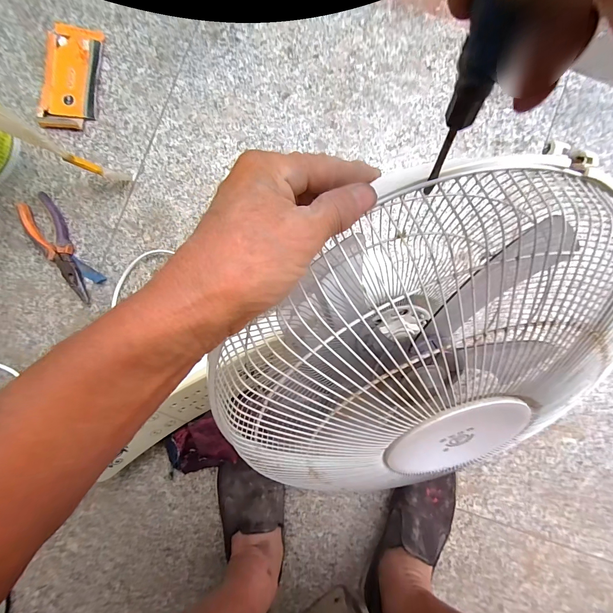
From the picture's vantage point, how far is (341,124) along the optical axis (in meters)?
0.495

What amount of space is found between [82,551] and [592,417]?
2.762 feet

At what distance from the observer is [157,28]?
482 millimetres

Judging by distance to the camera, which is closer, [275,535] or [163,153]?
[275,535]

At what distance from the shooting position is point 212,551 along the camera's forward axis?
46.5 centimetres

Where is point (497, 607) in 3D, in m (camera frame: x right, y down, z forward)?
(0.302, 0.475, 0.475)

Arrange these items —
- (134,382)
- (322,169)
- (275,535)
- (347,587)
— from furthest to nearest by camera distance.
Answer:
(347,587) > (275,535) > (322,169) > (134,382)

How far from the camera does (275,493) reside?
0.425 m

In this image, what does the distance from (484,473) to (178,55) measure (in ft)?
2.757

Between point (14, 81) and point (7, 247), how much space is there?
259 mm

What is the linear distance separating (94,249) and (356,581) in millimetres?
666

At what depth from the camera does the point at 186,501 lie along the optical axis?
0.471 meters

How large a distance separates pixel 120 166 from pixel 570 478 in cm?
89.1

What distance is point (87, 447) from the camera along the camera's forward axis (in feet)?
0.436

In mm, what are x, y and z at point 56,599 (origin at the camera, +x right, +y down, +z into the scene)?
(-373, 437, 448)

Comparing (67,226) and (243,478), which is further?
(67,226)

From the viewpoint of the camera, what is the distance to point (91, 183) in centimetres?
47.6

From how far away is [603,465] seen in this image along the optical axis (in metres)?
0.500

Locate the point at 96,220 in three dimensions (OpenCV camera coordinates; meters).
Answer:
(-0.335, -0.138, 0.480)

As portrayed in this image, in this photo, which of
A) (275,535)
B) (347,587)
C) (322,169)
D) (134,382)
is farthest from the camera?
(347,587)

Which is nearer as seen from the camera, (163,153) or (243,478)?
(243,478)

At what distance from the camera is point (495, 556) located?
0.481 m
